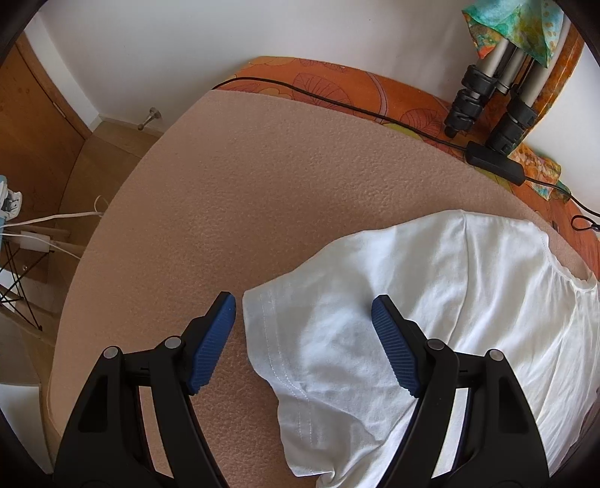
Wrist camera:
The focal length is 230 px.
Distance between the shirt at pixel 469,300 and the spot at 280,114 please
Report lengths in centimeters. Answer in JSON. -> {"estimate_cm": 21.7}
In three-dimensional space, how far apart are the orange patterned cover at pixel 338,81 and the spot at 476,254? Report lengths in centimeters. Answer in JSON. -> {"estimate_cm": 23.1}
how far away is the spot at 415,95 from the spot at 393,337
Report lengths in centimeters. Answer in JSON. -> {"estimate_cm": 26.2}
